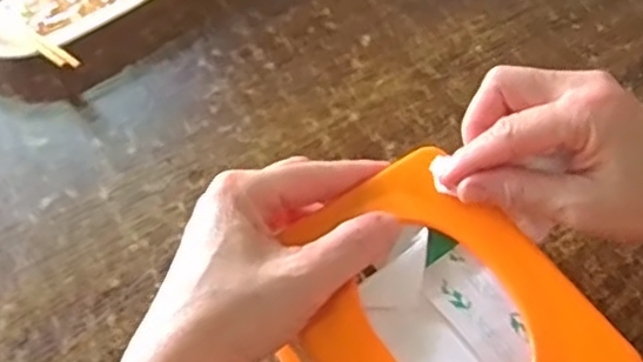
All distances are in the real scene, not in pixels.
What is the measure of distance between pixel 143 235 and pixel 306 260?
162 mm

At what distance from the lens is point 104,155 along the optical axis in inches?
18.77

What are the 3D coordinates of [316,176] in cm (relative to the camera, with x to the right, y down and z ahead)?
(0.0, -0.3, 34.5)

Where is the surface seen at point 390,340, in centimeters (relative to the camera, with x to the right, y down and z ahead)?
(3.1, 6.7, 32.8)

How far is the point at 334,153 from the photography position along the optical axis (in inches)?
17.96

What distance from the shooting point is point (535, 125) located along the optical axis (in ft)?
1.011

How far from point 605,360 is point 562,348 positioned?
1.8cm

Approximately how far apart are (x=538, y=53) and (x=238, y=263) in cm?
27.4

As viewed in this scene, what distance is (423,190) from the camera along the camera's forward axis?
345mm

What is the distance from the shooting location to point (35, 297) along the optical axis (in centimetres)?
43.0

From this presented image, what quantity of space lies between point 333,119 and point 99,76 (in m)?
0.157

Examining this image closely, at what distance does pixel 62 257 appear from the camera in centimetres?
44.0

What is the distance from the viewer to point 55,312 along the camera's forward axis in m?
0.424

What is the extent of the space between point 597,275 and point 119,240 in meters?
0.260

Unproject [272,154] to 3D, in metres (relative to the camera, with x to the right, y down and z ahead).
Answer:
(-0.027, -0.017, 0.463)

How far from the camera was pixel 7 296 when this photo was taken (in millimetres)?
431

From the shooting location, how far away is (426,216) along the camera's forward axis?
338 mm
